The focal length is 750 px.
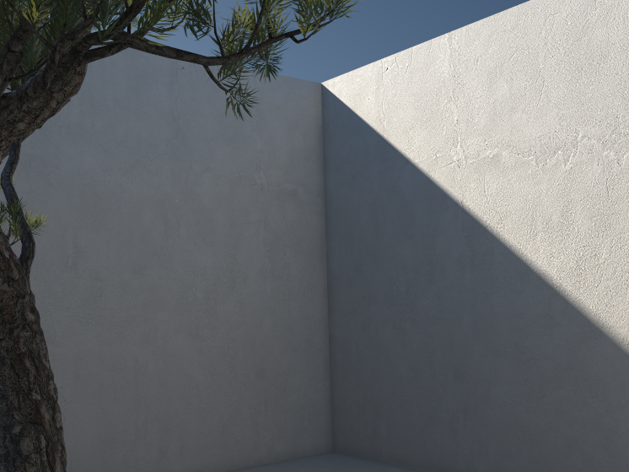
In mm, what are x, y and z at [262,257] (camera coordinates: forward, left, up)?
(5231, 364, -155)

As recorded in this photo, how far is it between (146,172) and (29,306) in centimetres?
342

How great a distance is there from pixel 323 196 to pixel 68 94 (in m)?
4.40

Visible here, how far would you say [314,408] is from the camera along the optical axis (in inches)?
212

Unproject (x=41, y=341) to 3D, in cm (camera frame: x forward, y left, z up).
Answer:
(141, 52, -20)

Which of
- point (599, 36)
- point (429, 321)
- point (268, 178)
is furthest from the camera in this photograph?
point (268, 178)

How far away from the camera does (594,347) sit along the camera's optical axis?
12.7ft

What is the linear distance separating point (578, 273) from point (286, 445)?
2.41 metres

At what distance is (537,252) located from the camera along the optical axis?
416cm

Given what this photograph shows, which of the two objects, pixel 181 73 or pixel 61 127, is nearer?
pixel 61 127

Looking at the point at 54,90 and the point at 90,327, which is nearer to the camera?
the point at 54,90

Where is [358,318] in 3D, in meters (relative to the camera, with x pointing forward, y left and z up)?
(5.29, -0.32, -0.59)

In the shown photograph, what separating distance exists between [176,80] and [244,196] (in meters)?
0.87

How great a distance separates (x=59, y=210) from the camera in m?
4.36

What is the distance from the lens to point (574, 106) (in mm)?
4028

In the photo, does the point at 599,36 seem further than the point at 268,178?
No

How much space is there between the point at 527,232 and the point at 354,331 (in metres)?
1.59

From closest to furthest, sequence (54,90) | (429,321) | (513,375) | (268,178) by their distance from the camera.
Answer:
(54,90) → (513,375) → (429,321) → (268,178)

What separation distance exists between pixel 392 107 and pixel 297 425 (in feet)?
7.60

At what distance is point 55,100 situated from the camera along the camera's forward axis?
125 cm

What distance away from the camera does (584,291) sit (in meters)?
3.92

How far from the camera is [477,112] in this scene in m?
4.53

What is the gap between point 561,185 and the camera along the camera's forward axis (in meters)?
4.07
